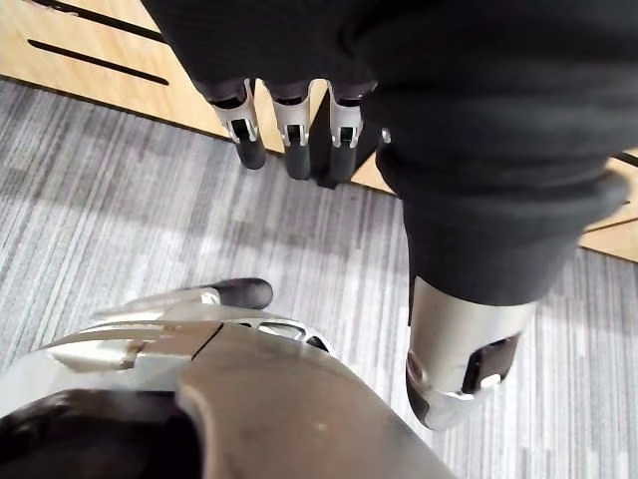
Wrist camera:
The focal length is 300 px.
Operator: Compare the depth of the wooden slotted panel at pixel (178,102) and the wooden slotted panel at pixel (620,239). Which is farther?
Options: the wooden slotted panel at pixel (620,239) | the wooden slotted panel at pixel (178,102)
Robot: the wooden slotted panel at pixel (620,239)
